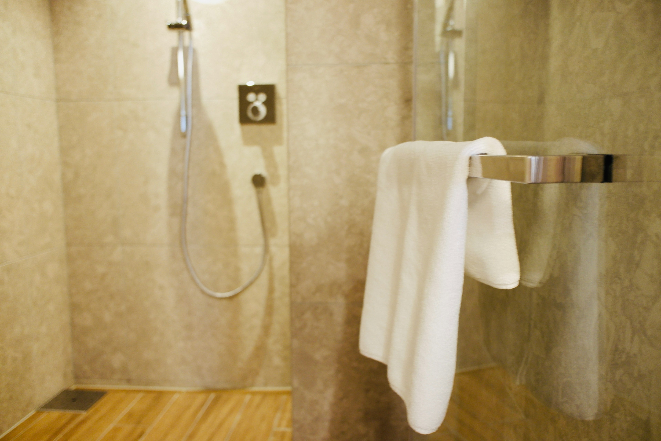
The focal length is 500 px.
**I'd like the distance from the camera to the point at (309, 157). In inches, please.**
54.2

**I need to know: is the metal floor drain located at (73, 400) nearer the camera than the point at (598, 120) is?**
Nope

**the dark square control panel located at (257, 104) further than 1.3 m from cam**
Yep

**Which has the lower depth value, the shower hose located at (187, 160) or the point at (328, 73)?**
point at (328, 73)

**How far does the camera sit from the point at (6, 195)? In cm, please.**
163.5

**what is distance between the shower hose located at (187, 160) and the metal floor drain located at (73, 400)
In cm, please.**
98.5

